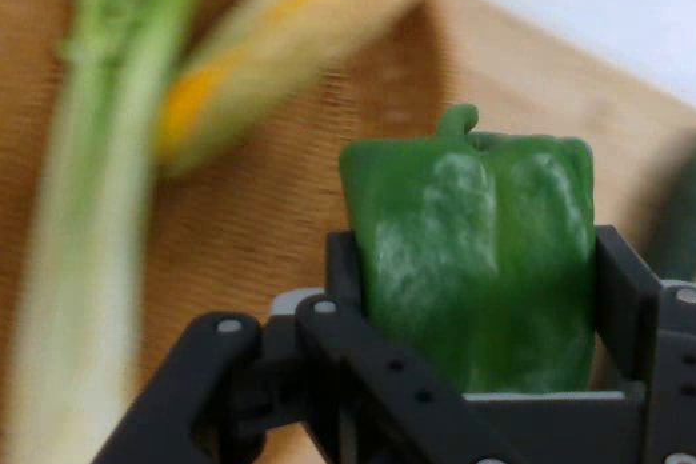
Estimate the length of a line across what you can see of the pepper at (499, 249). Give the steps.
Real span ≈ 5.0 cm
Opposite edges: (360, 249), (594, 249)
Span in the image = 594 − 360 = 234 px
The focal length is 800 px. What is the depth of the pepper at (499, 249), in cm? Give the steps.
Depth = focal length × real span / span in the image = 800 × 5.0 / 234 = 17.1 cm
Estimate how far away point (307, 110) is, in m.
0.46
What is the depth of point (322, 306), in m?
0.15
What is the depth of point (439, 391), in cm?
11.0
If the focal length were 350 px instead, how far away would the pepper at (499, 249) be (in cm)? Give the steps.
Depth = focal length × real span / span in the image = 350 × 5.0 / 234 = 7.5 cm
